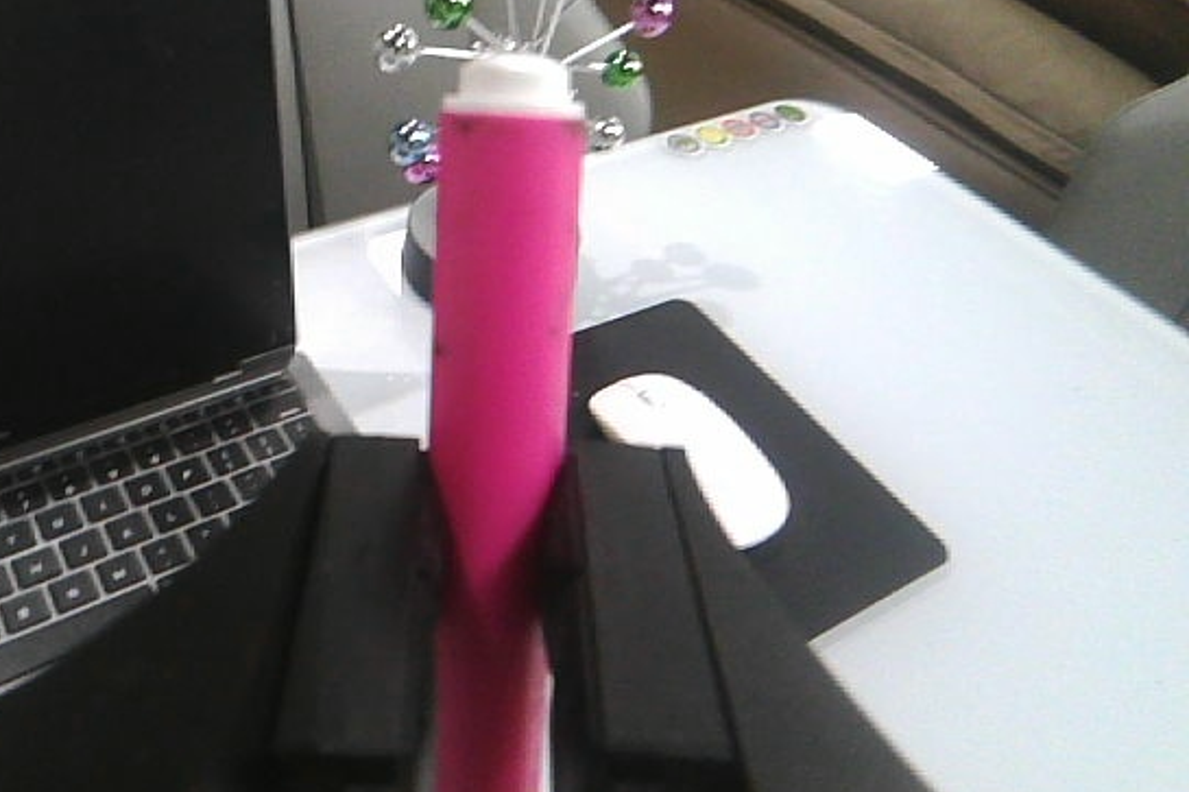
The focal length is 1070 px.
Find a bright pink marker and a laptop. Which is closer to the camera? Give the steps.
Bright pink marker: at (513, 138), depth: about 9.8 cm
Laptop: at (51, 378), depth: about 48.9 cm
Compare the depths: 9.8 < 48.9
Closer: bright pink marker
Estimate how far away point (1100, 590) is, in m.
0.518
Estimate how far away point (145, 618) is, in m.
0.079
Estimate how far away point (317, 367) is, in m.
0.567
